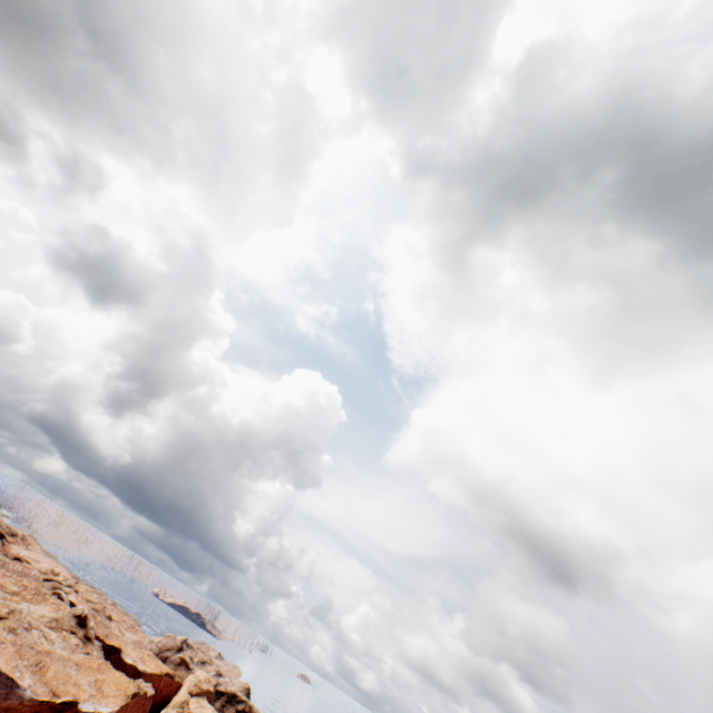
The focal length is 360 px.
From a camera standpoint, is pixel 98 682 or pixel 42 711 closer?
pixel 42 711

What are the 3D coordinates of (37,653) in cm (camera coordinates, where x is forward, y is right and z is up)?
(3712, -3324, -3092)

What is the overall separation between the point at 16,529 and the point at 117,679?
54.6 metres

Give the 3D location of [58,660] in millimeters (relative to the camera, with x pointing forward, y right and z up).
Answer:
(38219, -31948, -32546)

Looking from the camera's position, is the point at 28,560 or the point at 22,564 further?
the point at 28,560

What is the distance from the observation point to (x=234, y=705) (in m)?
72.5

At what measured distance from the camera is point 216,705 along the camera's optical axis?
2842 inches

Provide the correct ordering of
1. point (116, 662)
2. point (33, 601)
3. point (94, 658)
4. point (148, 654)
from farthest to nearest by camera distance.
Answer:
point (148, 654) → point (116, 662) → point (33, 601) → point (94, 658)

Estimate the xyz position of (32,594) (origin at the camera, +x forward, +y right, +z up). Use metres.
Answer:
(51.75, -46.98, -34.53)

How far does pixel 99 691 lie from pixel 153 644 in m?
55.1

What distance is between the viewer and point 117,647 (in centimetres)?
5856

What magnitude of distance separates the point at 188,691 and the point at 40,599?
105ft

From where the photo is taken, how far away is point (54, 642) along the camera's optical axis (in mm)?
40750

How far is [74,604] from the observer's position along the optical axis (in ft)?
189

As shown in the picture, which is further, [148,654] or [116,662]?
[148,654]

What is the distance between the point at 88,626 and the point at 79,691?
20122 mm

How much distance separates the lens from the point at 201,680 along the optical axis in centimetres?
6838

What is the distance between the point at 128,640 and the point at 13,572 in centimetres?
3021

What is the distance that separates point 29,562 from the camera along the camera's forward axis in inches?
2709

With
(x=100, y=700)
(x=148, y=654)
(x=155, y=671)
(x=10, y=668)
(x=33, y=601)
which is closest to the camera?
(x=10, y=668)

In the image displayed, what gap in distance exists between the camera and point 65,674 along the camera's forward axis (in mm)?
36906

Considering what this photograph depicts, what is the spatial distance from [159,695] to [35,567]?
32.5m

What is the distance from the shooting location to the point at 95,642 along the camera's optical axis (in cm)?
5144
